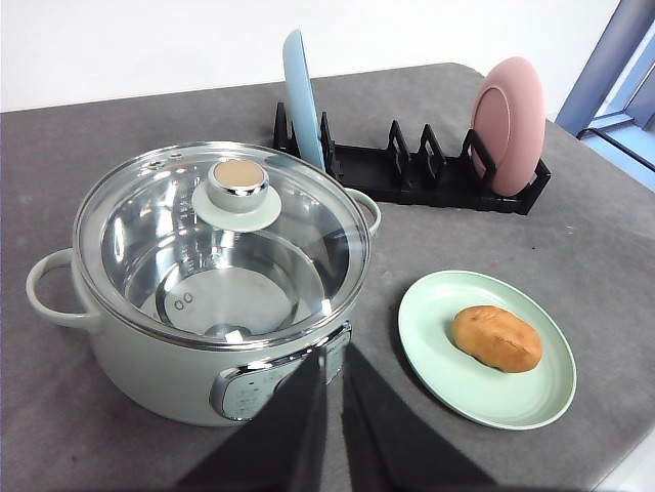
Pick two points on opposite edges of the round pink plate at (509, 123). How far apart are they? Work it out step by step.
Physical size: about 19.7 cm
Edge pixels: (508, 58), (508, 196)
Size in the image = 196 - 58 = 138 px
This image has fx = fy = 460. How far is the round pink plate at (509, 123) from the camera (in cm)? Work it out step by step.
Depth = focal length * physical size / size in the image = 460 * 19.7 / 138 = 65.7 cm
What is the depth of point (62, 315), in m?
0.328
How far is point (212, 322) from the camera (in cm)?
44.6
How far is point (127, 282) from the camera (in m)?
0.423
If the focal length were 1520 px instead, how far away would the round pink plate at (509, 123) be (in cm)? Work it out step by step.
Depth = focal length * physical size / size in the image = 1520 * 19.7 / 138 = 217.0 cm
